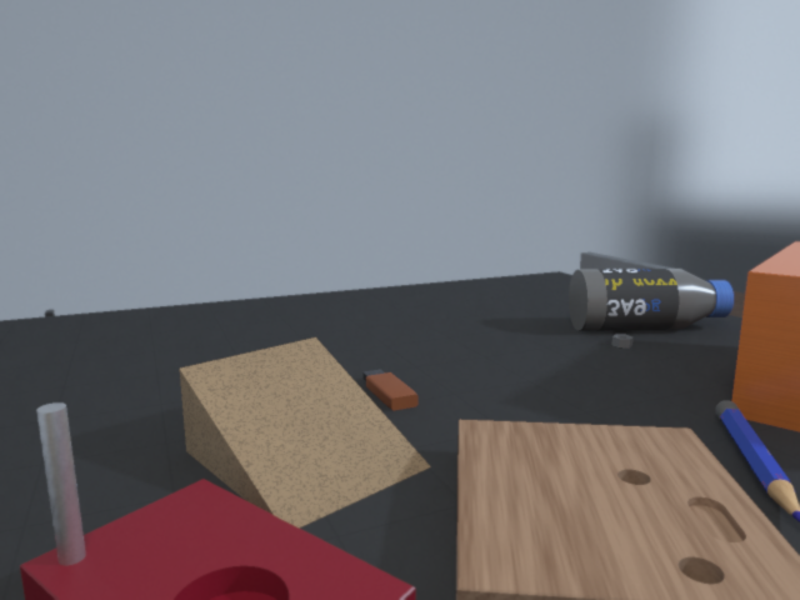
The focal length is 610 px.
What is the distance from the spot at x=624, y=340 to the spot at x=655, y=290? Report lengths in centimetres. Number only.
5
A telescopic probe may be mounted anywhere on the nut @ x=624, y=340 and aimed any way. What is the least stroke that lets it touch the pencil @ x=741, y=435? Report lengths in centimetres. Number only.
12
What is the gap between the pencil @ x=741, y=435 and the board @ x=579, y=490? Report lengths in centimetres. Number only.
2
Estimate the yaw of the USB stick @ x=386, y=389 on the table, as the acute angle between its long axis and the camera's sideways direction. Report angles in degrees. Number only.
66
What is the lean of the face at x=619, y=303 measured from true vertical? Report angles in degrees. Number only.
7
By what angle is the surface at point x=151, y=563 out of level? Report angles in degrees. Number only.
0
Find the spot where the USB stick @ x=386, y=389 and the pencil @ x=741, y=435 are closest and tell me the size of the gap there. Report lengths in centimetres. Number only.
16
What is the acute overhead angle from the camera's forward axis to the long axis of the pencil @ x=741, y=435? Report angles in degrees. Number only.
14
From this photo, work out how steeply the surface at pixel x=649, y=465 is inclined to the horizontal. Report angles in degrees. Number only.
0
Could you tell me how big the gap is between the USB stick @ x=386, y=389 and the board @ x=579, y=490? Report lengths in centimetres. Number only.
6
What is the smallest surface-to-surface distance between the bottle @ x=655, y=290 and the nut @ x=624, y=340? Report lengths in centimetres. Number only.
2
